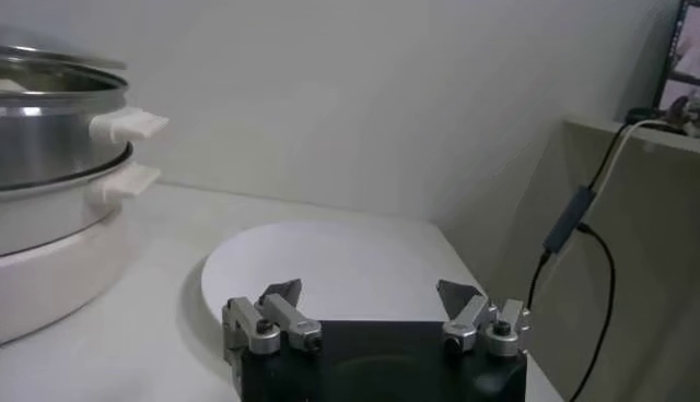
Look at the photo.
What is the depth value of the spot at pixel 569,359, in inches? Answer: 37.8 inches
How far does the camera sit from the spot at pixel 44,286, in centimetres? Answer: 31.4 centimetres
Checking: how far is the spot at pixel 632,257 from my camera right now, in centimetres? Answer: 85.1 centimetres
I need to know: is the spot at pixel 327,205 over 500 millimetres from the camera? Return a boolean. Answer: True
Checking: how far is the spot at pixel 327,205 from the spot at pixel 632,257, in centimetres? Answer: 74.1 centimetres
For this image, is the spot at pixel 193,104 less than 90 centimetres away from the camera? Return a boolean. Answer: True
